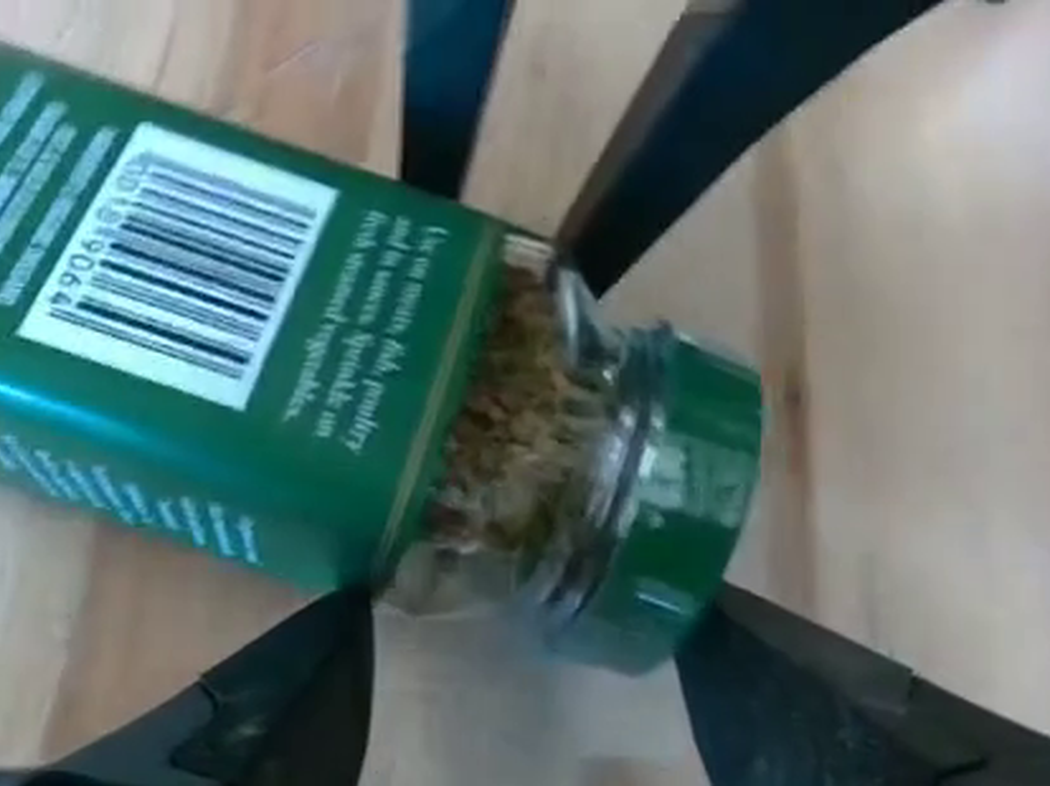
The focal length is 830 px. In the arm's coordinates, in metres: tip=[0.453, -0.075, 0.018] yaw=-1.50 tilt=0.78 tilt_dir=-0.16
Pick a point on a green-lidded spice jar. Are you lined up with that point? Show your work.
Green-lidded spice jar: at (209, 338)
Going straight down, the gripper lands at: (517, 608)
Error right in the picture ≈ -0.041 m
Error up in the picture ≈ 0.019 m
Picture right, in the arm's axes = (cos(yaw), sin(yaw)) = (cos(-1.50), sin(-1.50)) = (0.071, -0.997)
Picture up, in the arm's axes = (-sin(yaw), cos(yaw)) = (0.997, 0.071)
Move = error right * picture right + error up * picture up = -0.041 * (0.071, -0.997) + 0.019 * (0.997, 0.071) = (0.016, 0.042) m
Goal = tip + move = (0.453, -0.075) + (0.016, 0.042) = (0.469, -0.033) m
Distance to move = sqrt(0.016^2 + 0.042^2) = 0.045 m
Lined up (within 0.02 m)? 0.045 >= 0.02, so no
